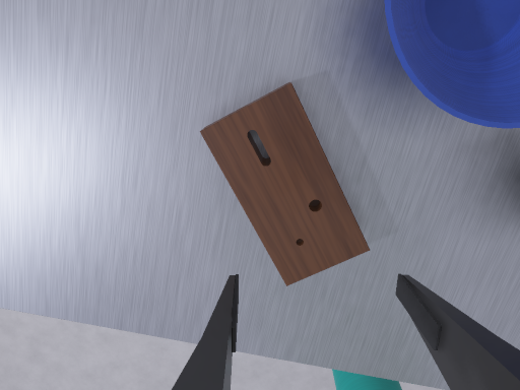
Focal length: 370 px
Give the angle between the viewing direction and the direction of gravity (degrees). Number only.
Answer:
18
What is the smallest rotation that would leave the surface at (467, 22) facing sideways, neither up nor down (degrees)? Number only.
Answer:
90
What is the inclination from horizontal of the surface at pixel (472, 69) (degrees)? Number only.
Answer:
55
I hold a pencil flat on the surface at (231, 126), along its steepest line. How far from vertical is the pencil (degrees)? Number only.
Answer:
90
